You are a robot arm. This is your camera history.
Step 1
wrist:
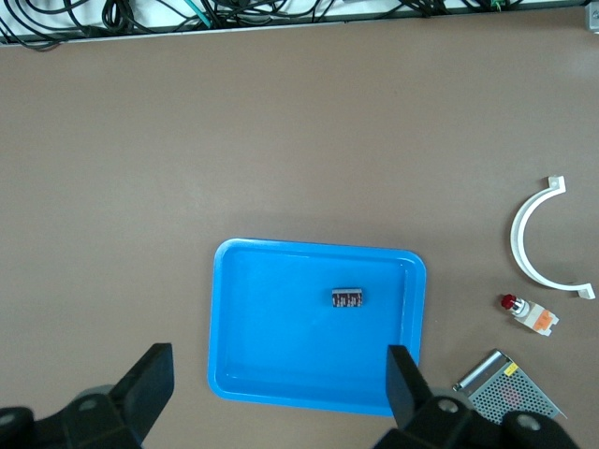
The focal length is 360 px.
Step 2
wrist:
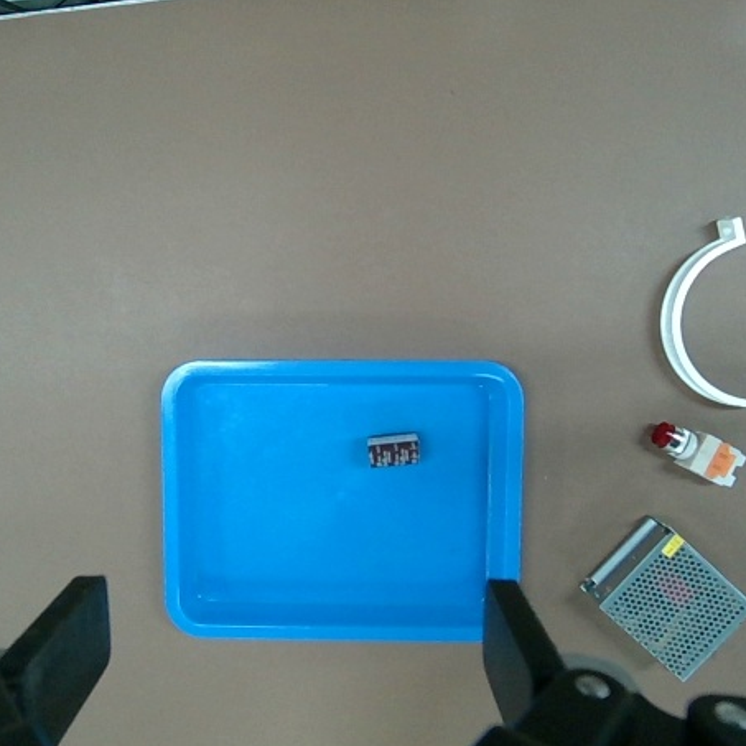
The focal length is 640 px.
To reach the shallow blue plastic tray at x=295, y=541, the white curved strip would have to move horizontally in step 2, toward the left.
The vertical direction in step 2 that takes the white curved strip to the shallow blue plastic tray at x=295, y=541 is down.
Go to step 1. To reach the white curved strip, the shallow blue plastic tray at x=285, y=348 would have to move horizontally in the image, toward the right.
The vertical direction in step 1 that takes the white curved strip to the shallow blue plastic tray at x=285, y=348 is down.
